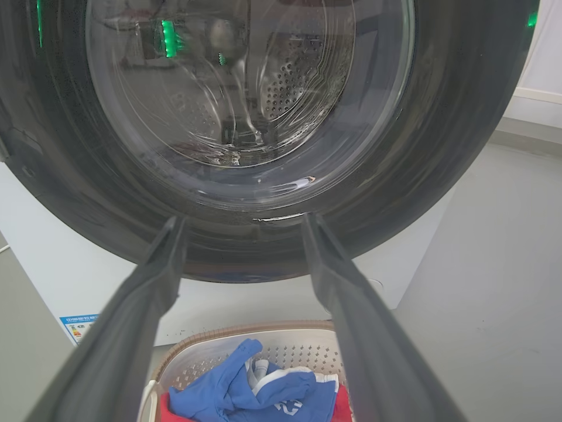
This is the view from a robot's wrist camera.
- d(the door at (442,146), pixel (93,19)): 36.0cm
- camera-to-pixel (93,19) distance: 22.4cm
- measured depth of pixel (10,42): 19.3cm
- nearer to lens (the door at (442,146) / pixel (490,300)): The door at (442,146)
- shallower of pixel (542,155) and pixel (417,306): Pixel (417,306)
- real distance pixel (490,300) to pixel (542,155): 107.5cm
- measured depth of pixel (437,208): 45.0cm
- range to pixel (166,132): 31.6cm
